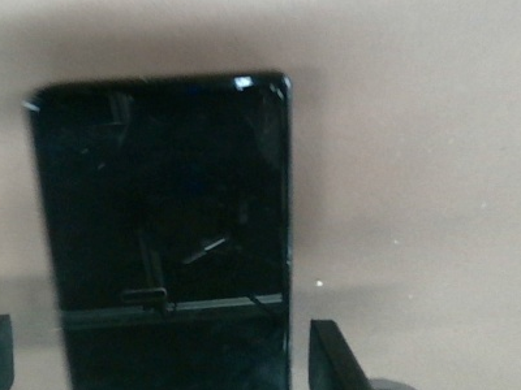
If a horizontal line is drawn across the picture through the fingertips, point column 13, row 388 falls below it.
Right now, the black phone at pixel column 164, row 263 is 3 centimetres from the gripper tips.
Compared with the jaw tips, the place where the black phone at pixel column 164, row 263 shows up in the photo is higher.
